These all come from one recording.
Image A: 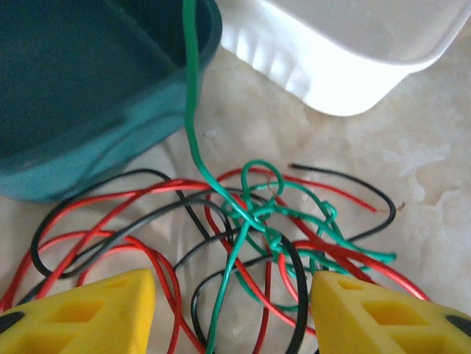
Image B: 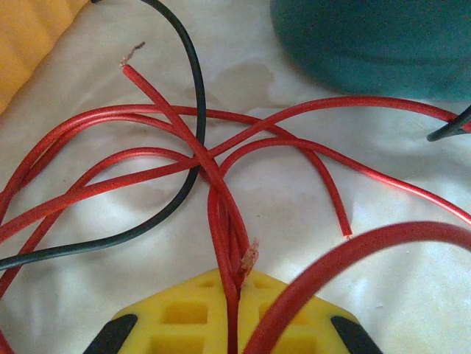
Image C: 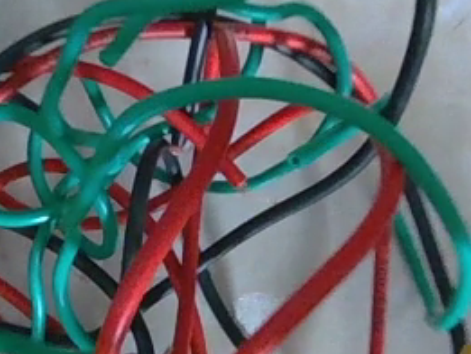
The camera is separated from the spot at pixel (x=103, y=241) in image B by 9.4cm.
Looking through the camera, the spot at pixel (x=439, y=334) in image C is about 16.9cm away.
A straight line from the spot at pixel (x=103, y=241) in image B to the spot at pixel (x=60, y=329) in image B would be 2.9cm long.
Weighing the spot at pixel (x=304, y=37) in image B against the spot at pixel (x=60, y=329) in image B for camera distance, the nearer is the spot at pixel (x=60, y=329) in image B.
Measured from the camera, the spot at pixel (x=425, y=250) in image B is 10.5cm away.
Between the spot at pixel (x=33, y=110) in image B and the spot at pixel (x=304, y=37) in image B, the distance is 10.9cm.
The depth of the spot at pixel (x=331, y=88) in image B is 12.5cm.
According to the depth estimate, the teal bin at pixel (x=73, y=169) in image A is 13.9cm from the camera.
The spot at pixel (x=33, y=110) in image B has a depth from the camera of 11.2cm.
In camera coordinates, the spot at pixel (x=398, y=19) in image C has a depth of 19.0cm.
